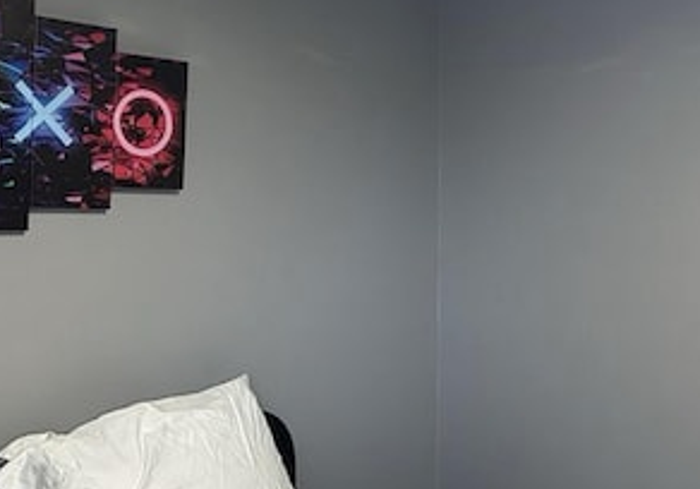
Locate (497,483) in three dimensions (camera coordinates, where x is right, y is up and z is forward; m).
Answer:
(0.47, -0.76, 3.62)

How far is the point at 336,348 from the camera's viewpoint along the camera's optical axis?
11.2ft

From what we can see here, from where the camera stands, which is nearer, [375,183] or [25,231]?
[25,231]

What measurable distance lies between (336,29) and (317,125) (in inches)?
11.5

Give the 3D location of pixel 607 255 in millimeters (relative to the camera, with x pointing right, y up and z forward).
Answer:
(752, -30, 3352)

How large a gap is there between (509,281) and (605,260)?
1.15 ft

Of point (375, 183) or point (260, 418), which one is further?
point (375, 183)

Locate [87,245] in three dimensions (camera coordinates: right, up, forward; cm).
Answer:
(-61, -1, 278)

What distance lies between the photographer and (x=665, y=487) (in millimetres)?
3225

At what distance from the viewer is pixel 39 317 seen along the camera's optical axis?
8.81 feet

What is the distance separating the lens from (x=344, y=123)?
3.44 metres

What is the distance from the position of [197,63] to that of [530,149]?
1066mm

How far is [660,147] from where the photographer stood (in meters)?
3.24

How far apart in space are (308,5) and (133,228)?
880 millimetres

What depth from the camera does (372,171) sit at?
3.54 metres

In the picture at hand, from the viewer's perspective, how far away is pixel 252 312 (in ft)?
10.4

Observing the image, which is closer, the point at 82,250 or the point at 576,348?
the point at 82,250

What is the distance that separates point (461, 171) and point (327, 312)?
0.69m

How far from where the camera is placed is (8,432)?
2.62 m

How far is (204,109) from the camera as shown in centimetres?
306

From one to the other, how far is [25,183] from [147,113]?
14.9 inches
